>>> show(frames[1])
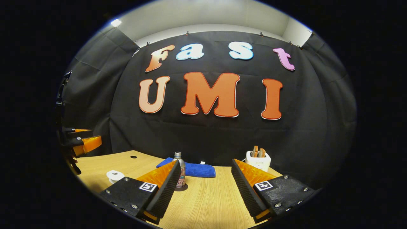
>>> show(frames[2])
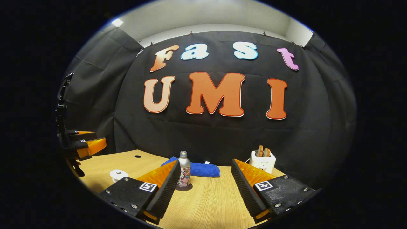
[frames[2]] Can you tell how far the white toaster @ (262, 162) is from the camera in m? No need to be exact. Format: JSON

{"answer_m": 0.34}

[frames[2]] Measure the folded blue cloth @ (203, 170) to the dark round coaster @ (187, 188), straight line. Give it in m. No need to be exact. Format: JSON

{"answer_m": 0.17}

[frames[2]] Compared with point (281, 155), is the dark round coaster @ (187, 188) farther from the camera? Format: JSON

{"answer": false}

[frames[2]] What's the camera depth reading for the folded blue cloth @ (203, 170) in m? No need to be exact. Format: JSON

{"answer_m": 0.49}

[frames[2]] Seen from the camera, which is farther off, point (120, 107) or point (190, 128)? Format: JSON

{"answer": "point (120, 107)"}

